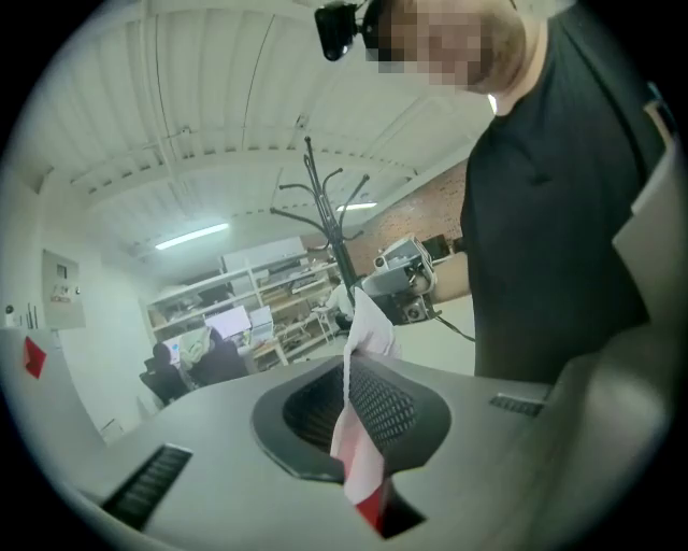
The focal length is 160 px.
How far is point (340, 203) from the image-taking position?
12.077 feet

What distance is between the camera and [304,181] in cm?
245.4

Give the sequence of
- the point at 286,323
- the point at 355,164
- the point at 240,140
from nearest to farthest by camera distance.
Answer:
the point at 240,140 < the point at 355,164 < the point at 286,323

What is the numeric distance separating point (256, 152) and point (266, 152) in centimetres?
11.4

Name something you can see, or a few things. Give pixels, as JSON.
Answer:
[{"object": "pink cloth", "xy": [361, 429]}, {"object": "coat rack", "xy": [321, 215]}]

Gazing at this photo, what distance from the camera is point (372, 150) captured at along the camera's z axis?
2184 mm

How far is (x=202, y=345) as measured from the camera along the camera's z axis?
85.5cm

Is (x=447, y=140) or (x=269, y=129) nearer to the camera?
(x=269, y=129)

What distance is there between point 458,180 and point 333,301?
3286 mm

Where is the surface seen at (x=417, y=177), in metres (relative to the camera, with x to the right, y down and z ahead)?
(1.595, -2.139, 3.117)

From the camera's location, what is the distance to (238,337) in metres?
1.924

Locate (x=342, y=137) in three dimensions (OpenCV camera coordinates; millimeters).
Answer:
(-47, -1783, 1752)

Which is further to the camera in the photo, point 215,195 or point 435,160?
point 435,160

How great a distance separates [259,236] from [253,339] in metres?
2.136

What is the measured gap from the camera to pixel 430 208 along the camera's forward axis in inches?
124.14

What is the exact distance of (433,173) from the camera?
9.327ft

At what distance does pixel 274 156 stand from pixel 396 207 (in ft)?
10.028

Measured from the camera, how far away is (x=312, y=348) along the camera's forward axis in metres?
2.788
